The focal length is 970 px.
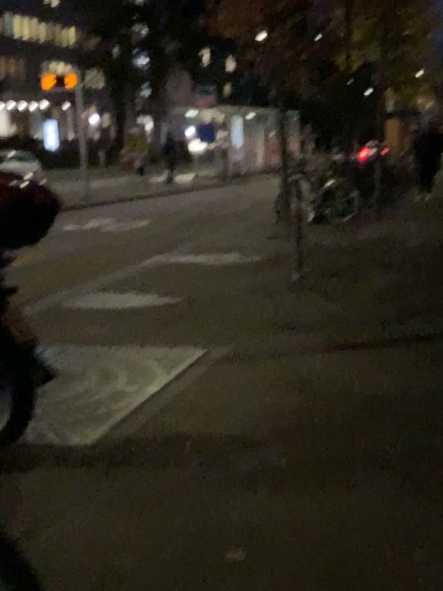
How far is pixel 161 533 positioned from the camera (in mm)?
3340

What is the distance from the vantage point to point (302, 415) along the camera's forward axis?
470 cm

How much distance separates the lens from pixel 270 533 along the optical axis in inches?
130

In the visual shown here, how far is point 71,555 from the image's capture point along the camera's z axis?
319 cm

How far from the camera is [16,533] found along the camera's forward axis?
343 cm
